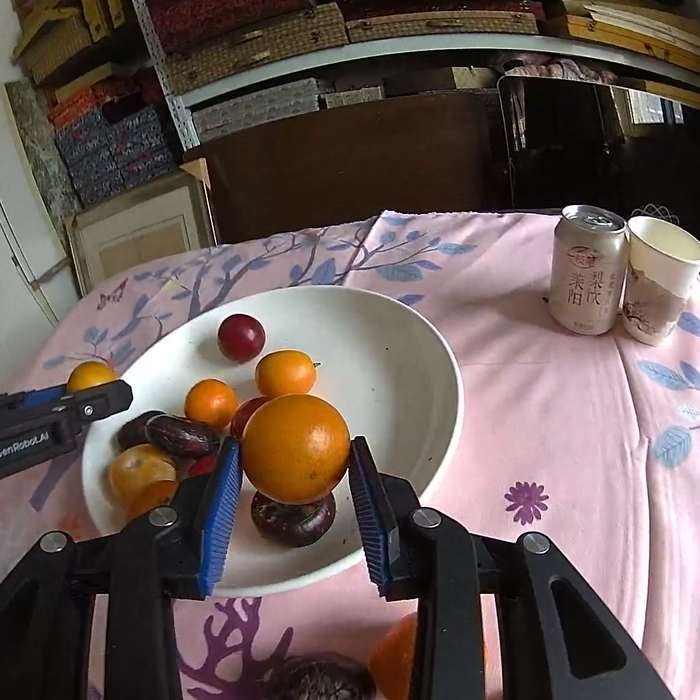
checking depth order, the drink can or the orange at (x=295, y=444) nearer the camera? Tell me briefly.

It's the orange.

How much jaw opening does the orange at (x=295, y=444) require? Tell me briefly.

Around 0.034 meters, I'd say.

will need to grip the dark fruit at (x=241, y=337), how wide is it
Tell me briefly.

About 0.038 meters across.

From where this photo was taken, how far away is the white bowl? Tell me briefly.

0.257 meters or so.

